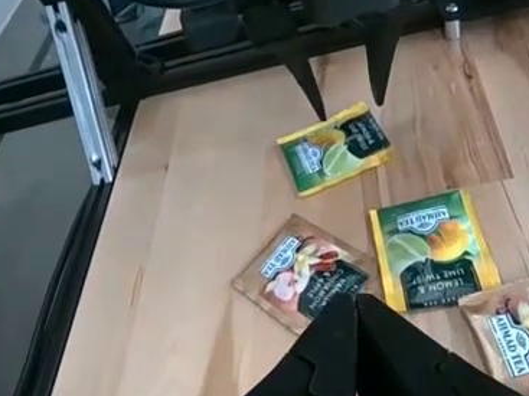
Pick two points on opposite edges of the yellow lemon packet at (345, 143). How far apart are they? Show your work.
Actual span: about 7.7 cm
Edge pixels: (288, 169), (381, 128)
Apparent span = sqrt((381 - 288)^2 + (169 - 128)^2) = 102 px
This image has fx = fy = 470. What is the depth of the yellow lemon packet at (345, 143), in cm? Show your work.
Depth = focal length * actual span / apparent span = 470 * 7.7 / 102 = 35.5 cm
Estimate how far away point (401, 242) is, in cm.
29.3
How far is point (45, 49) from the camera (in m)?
2.468
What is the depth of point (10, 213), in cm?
175.0
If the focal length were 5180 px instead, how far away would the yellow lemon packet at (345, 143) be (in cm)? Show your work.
Depth = focal length * actual span / apparent span = 5180 * 7.7 / 102 = 391.0 cm
